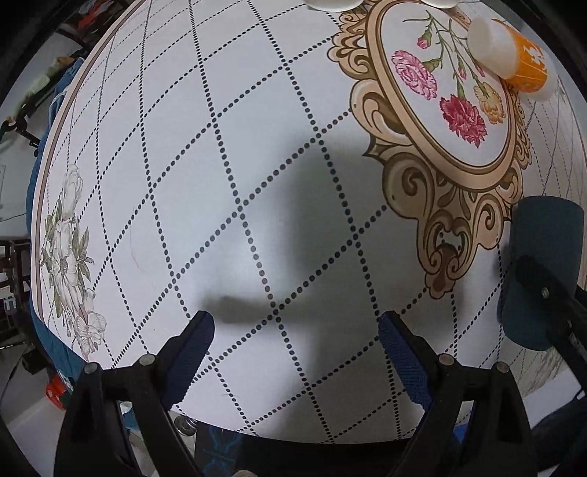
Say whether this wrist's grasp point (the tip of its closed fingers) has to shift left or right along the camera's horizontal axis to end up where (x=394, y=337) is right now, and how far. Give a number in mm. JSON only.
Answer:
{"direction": "right", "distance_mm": 46}

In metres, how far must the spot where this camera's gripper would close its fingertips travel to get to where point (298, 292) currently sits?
0.010

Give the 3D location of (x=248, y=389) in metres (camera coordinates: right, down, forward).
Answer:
(-0.034, 0.102, 0.138)

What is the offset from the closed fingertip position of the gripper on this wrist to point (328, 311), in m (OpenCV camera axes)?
(0.020, 0.003, 0.001)

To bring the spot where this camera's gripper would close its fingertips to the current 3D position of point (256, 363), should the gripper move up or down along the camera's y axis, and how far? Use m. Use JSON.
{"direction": "down", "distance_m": 0.042}

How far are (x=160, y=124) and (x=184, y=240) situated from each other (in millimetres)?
91

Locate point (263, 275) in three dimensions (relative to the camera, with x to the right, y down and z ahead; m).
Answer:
(-0.018, 0.016, 0.131)

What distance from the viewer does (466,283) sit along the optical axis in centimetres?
12.7

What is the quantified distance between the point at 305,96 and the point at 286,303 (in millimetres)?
132

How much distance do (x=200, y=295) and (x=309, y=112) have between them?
135 millimetres

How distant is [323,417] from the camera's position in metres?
0.138

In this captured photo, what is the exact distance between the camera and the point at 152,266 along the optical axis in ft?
0.437

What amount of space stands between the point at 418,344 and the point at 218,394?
14.6 centimetres

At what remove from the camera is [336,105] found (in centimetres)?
12.1

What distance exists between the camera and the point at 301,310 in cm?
13.2

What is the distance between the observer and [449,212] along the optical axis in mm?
124

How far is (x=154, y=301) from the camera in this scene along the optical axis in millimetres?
135

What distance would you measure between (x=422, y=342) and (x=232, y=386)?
0.132 meters

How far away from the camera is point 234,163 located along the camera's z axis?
0.414 ft

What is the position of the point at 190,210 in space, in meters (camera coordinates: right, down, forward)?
(-0.066, -0.025, 0.129)

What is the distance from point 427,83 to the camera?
0.115 m

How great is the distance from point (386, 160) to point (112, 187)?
202 millimetres
